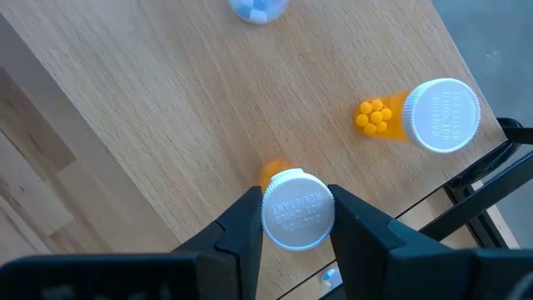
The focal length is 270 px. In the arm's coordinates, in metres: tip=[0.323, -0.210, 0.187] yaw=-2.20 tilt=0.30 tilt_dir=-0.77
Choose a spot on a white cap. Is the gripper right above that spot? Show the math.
White cap: pixel (298, 203)
Going straight down, the gripper lands at: (298, 196)
Offset right in the image ≈ -0.003 m
Offset up in the image ≈ 0.003 m
Image right, in the arm's axes = (cos(yaw), sin(yaw)) = (cos(-2.20), sin(-2.20)) = (-0.589, -0.808)
Image up, in the arm's axes = (-sin(yaw), cos(yaw)) = (0.808, -0.589)
Move = offset right · image right + offset up · image up = -0.003 · (-0.589, -0.808) + 0.003 · (0.808, -0.589) = (0.004, 0.001) m
Goal = tip + move = (0.323, -0.210) + (0.004, 0.001) = (0.327, -0.209) m
Distance to move = √(0.004² + 0.001²) = 0.004 m
Lined up (within 0.02 m)? 0.004 < 0.02, so yes
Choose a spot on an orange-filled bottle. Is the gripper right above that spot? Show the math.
Orange-filled bottle: pixel (426, 116)
Going straight down, the gripper lands at: (298, 196)
Offset right in the image ≈ 0.042 m
Offset up in the image ≈ 0.032 m
Image right, in the arm's axes = (cos(yaw), sin(yaw)) = (cos(-2.20), sin(-2.20)) = (-0.589, -0.808)
Image up, in the arm's axes = (-sin(yaw), cos(yaw)) = (0.808, -0.589)
Move = offset right · image right + offset up · image up = 0.042 · (-0.589, -0.808) + 0.032 · (0.808, -0.589) = (0.001, -0.053) m
Goal = tip + move = (0.323, -0.210) + (0.001, -0.053) = (0.324, -0.263) m
Distance to move = √(0.001² + (-0.053)²) = 0.053 m
Lined up (within 0.02 m)? 0.053 ≥ 0.02, so no
